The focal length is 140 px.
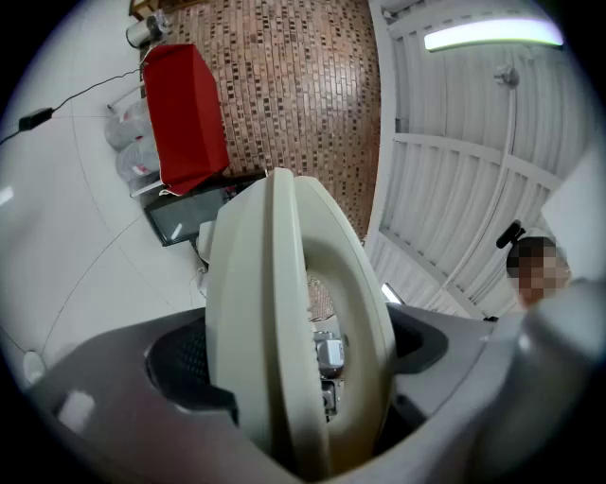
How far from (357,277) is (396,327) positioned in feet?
0.130

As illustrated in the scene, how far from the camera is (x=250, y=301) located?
0.203 feet

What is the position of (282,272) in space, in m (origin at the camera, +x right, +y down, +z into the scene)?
(-0.010, 0.014, 0.064)

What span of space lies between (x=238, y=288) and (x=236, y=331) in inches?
0.81

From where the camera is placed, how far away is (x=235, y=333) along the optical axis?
0.186ft

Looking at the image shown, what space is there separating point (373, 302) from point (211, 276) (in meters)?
0.087

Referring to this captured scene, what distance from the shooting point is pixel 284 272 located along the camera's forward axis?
0.064 meters

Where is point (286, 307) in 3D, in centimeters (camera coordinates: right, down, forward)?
(-0.8, 2.9, 5.8)

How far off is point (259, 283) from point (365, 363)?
0.245ft

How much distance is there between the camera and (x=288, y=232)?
7.2 cm

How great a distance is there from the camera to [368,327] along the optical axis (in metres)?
0.063

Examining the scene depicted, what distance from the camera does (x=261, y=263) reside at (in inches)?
2.69

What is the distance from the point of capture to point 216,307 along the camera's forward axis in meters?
0.062

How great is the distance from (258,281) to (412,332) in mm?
83

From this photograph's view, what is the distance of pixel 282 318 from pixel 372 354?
0.052 metres

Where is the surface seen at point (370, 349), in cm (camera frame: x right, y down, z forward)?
(3.5, 5.7, 6.0)

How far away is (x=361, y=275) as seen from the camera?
0.070 meters

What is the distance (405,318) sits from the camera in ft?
0.212
